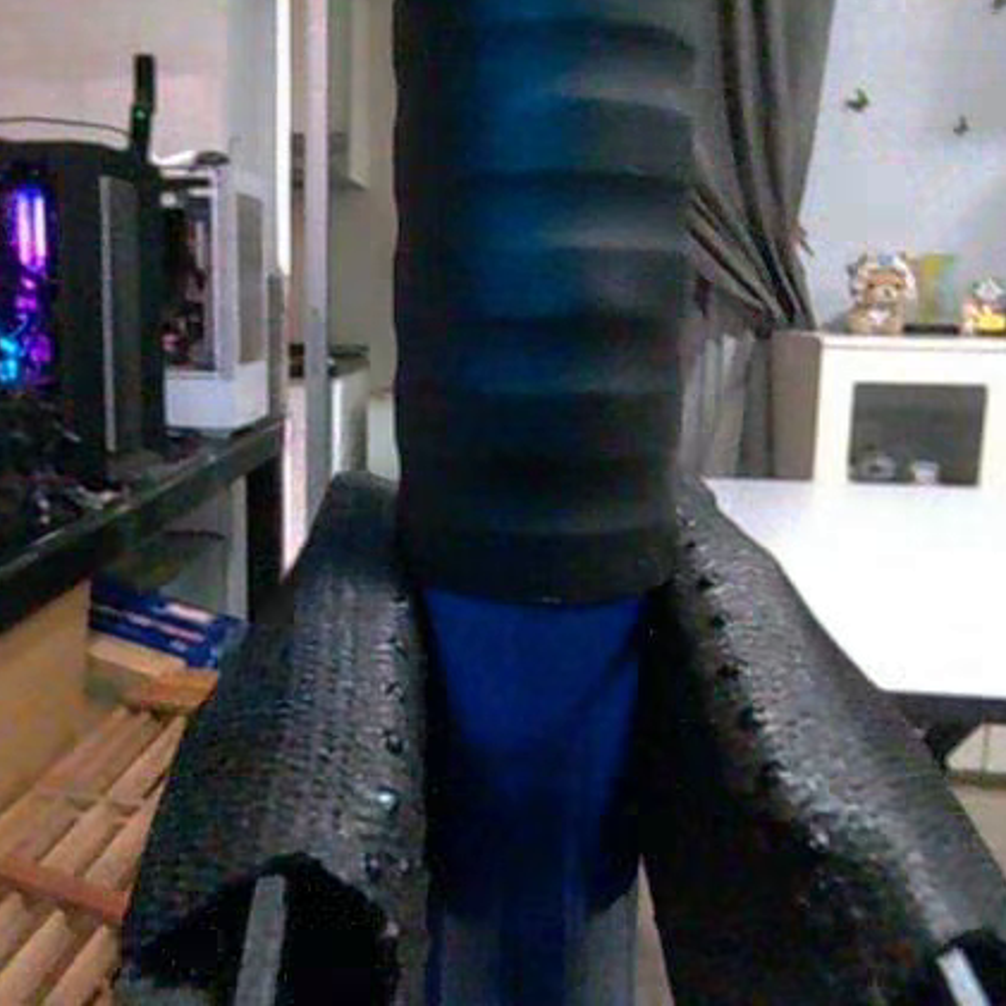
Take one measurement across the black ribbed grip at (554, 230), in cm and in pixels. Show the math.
True size ≈ 2.0 cm
Endpoints: (399, 229), (684, 232)
Size in pixels = sqrt((684 - 399)^2 + (232 - 229)^2) = 285 px
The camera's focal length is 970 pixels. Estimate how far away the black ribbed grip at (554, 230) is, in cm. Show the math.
Distance = focal length * true size / size in pixels = 970 * 2.0 / 285 = 6.8 cm
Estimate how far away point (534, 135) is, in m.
0.06
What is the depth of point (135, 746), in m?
1.04
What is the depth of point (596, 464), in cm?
6.5
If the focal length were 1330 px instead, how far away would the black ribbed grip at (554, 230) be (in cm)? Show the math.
Distance = focal length * true size / size in pixels = 1330 * 2.0 / 285 = 9.3 cm
